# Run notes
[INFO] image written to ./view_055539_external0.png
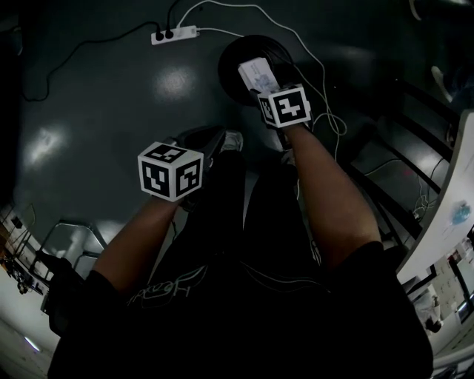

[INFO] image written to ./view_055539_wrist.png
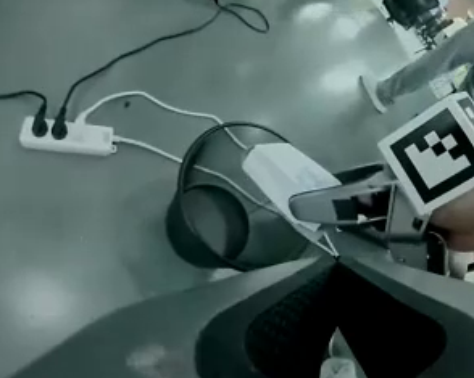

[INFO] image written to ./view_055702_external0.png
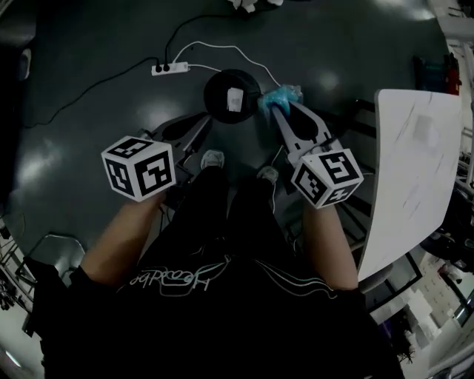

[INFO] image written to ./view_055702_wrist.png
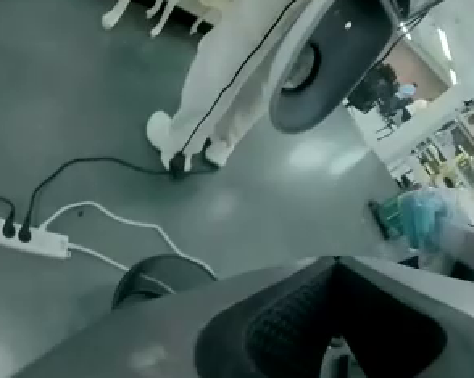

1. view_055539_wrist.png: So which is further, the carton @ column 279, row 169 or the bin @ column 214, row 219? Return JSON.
{"value": "bin"}
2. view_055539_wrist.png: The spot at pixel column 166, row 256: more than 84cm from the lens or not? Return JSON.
{"value": false}
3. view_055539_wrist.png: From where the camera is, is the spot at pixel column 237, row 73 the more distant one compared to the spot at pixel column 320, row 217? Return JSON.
{"value": true}
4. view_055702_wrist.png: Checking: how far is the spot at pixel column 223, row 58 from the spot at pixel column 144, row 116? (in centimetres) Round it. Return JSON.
{"value_cm": 53}
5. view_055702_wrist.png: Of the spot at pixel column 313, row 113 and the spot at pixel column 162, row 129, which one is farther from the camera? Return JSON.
{"value": "spot at pixel column 162, row 129"}
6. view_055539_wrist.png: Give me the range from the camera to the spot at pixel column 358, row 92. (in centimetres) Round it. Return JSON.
{"value_cm": 113}
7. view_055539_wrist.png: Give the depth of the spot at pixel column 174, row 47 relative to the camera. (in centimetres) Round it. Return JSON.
{"value_cm": 70}
